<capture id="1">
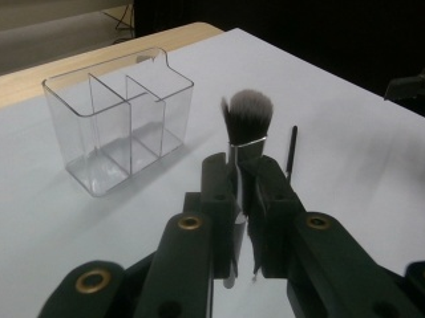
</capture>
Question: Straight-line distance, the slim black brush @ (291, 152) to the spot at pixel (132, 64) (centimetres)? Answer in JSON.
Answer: {"estimate_cm": 22.1}

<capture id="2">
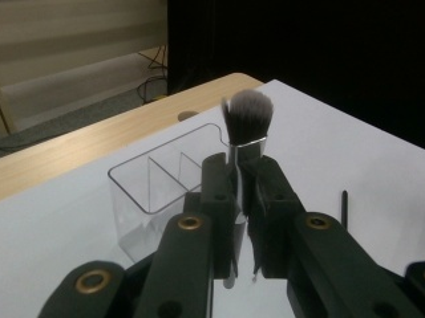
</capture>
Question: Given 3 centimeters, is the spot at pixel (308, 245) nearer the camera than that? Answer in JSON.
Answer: {"estimate": false}

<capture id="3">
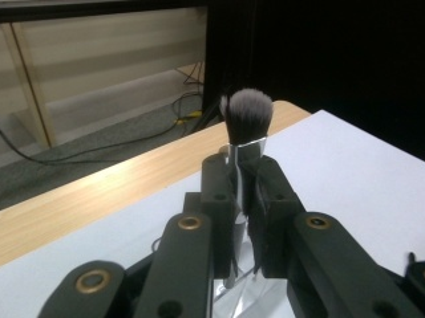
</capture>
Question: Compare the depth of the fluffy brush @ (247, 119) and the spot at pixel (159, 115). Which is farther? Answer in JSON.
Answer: {"estimate": "spot at pixel (159, 115)"}

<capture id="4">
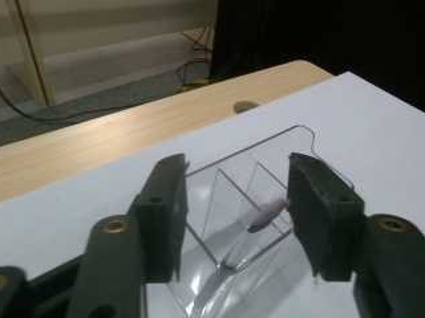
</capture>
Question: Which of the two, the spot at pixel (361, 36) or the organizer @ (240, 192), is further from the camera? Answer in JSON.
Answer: {"estimate": "spot at pixel (361, 36)"}

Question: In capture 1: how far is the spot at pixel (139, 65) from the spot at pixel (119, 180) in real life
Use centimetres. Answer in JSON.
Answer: {"estimate_cm": 12.0}

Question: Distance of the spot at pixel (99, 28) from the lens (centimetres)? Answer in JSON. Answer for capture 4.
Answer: {"estimate_cm": 128.9}

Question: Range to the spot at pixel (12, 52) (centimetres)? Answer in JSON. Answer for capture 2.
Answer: {"estimate_cm": 119.0}

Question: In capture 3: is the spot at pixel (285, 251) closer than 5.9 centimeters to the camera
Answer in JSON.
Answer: {"estimate": false}

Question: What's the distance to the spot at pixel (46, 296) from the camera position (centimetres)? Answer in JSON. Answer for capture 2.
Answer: {"estimate_cm": 24.9}

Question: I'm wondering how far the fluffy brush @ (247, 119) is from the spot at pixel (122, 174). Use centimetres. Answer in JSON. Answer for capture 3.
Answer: {"estimate_cm": 37.2}

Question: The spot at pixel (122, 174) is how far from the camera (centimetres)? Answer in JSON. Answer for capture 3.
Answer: {"estimate_cm": 43.2}

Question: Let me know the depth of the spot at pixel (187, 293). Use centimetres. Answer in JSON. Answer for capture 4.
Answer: {"estimate_cm": 18.5}

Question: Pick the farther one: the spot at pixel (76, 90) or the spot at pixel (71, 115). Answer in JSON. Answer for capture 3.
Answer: {"estimate": "spot at pixel (71, 115)"}

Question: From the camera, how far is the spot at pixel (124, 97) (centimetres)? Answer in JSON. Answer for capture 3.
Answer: {"estimate_cm": 178.8}

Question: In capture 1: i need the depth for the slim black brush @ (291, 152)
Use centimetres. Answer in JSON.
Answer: {"estimate_cm": 37.6}

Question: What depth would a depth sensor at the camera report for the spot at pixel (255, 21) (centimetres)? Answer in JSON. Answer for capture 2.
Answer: {"estimate_cm": 123.9}

